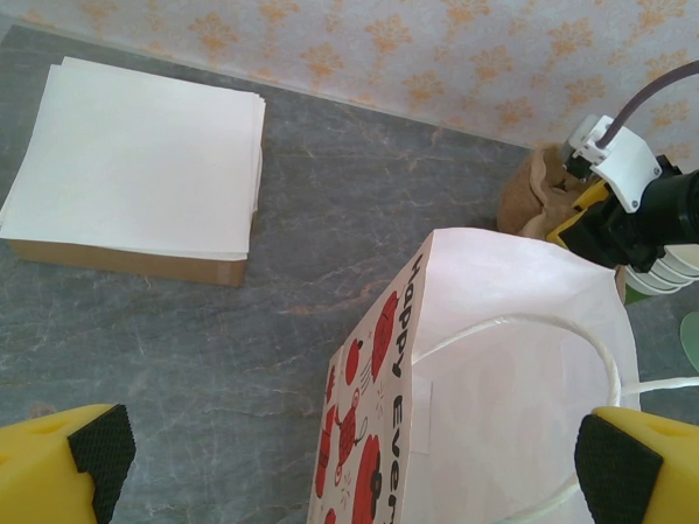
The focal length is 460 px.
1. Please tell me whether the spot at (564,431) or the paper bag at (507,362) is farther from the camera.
the paper bag at (507,362)
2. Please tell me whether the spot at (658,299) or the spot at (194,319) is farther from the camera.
the spot at (658,299)
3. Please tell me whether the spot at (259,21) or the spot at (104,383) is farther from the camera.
the spot at (259,21)
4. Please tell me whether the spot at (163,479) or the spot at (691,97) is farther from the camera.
the spot at (691,97)
